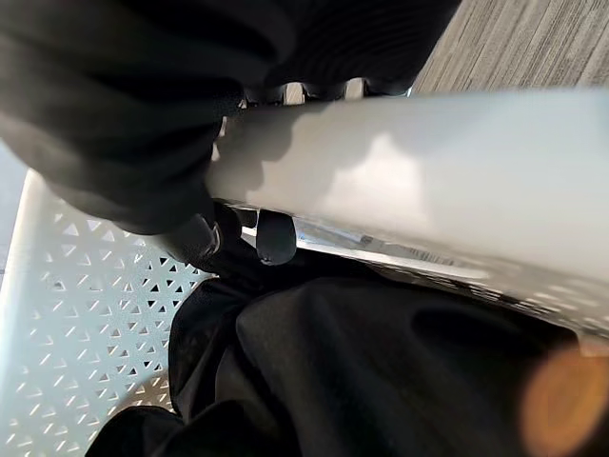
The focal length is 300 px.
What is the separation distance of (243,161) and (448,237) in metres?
0.058

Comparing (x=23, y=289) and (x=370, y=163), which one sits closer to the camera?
(x=370, y=163)

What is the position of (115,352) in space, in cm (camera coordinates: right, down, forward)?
(-11.6, 7.3, 20.1)

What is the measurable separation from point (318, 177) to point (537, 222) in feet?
0.146

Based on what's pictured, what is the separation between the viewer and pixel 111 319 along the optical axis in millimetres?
191

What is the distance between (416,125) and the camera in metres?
0.061

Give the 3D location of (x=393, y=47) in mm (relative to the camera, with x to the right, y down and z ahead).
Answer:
(21, -40, 62)

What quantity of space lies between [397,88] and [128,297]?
18.9 cm

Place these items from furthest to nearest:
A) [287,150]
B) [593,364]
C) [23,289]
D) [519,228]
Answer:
[23,289]
[593,364]
[287,150]
[519,228]

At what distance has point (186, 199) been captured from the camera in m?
0.073

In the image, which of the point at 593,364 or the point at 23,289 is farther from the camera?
the point at 23,289

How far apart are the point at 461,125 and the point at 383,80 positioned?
1.03 inches

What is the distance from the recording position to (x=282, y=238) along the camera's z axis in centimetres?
11.0

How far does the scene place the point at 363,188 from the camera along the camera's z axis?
2.73 inches

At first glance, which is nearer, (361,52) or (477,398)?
(361,52)

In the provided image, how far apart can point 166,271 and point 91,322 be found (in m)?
0.051

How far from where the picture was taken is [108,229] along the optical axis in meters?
0.171

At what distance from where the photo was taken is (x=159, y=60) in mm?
40

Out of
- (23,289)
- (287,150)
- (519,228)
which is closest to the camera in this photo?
(519,228)

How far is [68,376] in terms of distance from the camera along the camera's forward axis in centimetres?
18.7

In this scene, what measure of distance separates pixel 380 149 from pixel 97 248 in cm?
16.9

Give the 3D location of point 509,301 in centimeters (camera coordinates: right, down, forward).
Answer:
(7.6, 2.0, 10.5)

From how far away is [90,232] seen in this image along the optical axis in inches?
6.62
